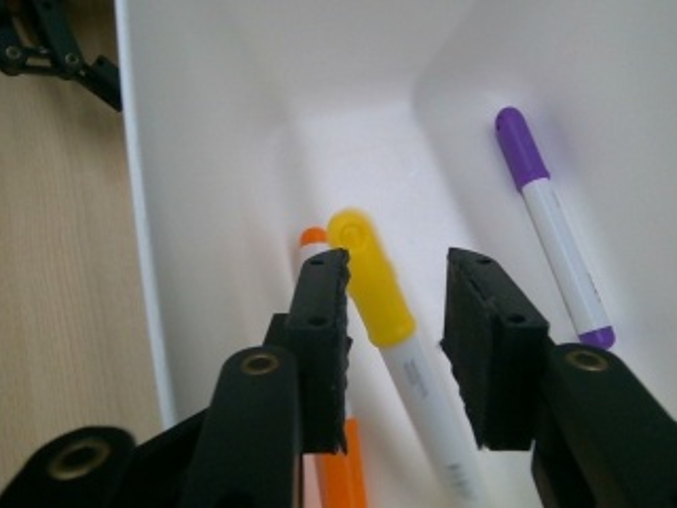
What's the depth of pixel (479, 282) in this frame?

86 millimetres

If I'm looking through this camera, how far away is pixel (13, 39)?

202 millimetres

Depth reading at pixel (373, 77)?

239 millimetres

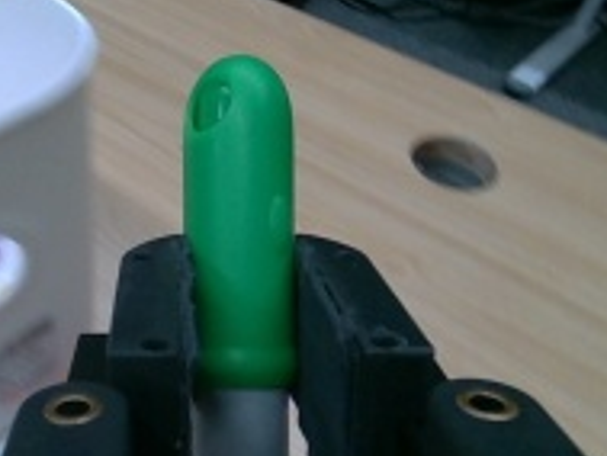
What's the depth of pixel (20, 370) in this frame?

223 millimetres

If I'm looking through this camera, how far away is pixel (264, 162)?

96 millimetres

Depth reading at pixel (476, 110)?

459 millimetres

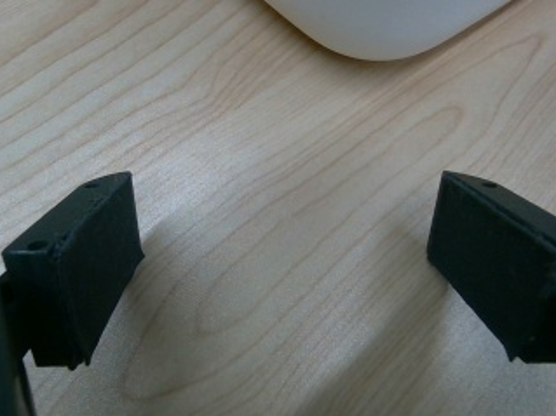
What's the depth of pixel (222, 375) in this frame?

91 millimetres

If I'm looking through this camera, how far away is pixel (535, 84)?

134 millimetres

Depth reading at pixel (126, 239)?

85 millimetres

